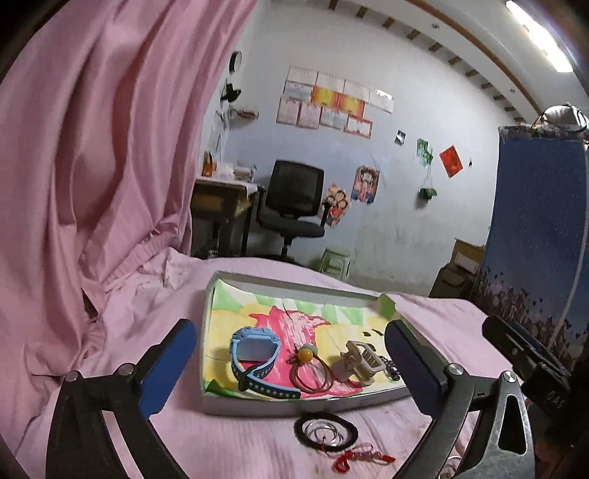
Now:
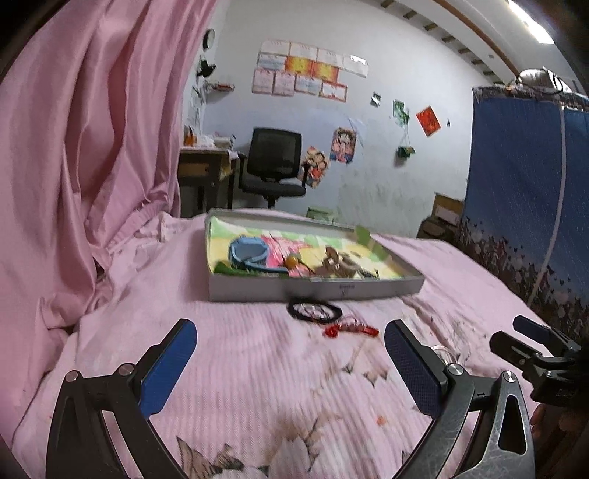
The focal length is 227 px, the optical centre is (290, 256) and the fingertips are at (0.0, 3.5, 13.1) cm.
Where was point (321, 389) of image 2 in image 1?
out of view
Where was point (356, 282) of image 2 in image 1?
[378, 393]
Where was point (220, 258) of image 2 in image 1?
[221, 346]
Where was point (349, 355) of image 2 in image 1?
out of view
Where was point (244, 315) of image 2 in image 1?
[243, 441]
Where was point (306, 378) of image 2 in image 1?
out of view
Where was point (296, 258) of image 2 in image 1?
[310, 351]
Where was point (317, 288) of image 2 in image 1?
[332, 404]
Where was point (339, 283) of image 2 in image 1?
[358, 398]
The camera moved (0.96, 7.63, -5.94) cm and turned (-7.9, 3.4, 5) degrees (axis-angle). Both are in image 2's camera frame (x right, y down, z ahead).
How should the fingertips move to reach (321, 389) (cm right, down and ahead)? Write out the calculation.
Match in image 1: out of view, so can't triangulate
Depth ≈ 13.9 cm
Right of the camera ≈ 2.2 cm
Down from the camera ≈ 9.3 cm
Offset = (right, down, depth) − fingertips = (2.2, 9.3, 13.9) − (0.0, 3.5, 13.1) = (2.2, 5.8, 0.8) cm
Between the fingers? no
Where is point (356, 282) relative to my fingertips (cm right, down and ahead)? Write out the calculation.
Match in image 1: (378, 393)
Lens distortion: too large to triangulate
Depth ≈ 27.9 cm
Right of the camera ≈ 8.3 cm
Down from the camera ≈ 3.2 cm
Offset = (right, down, depth) − fingertips = (8.3, 3.2, 27.9) − (0.0, 3.5, 13.1) = (8.3, -0.3, 14.8) cm
Between the fingers? no
